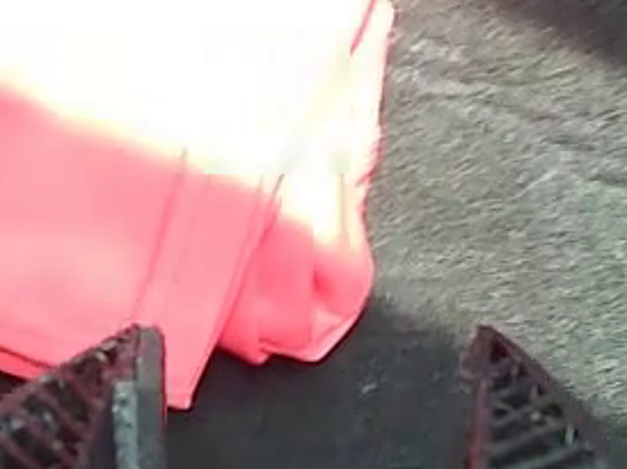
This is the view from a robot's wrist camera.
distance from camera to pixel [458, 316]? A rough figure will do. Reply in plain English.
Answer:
The distance between the camera and pixel [458, 316] comes out to 11 in.
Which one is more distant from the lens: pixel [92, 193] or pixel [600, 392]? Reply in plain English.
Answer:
For pixel [92, 193] versus pixel [600, 392], the deeper object is pixel [600, 392].
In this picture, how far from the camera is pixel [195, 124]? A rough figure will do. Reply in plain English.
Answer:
Pixel [195, 124] has a depth from the camera of 9 in.
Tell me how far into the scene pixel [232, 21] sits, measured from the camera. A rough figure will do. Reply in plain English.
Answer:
The depth of pixel [232, 21] is 9 in.
